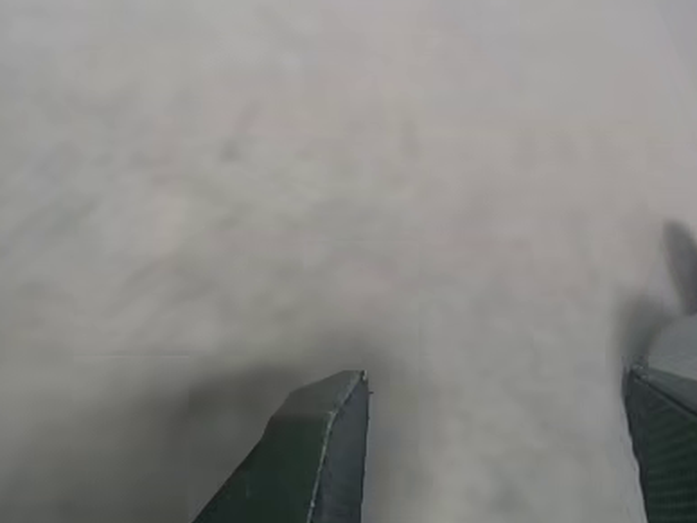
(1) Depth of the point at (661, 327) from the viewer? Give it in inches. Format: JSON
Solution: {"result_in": 8.1}
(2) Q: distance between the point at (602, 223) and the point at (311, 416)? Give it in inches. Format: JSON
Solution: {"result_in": 5.7}
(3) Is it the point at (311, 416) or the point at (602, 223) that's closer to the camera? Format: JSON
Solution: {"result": "point at (311, 416)"}
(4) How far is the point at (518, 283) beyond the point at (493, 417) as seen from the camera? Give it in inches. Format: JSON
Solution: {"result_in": 1.1}
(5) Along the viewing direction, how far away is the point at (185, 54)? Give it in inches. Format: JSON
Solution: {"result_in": 4.8}
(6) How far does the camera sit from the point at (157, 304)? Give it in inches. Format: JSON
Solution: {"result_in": 3.8}
